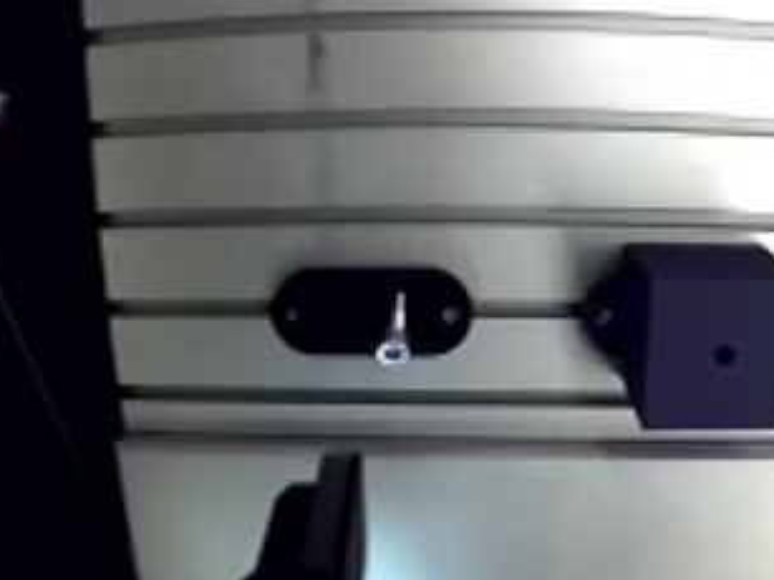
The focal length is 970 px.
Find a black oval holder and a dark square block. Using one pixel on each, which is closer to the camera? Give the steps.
Black oval holder: at (369, 311), depth ≈ 49.5 cm
Dark square block: at (709, 336), depth ≈ 43.4 cm
Comparison: 43.4 < 49.5
Closer: dark square block
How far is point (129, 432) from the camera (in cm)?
54.3
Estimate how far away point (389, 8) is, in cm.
45.7
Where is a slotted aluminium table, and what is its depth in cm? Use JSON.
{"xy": [629, 107], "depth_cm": 46.8}
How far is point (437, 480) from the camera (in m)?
0.530
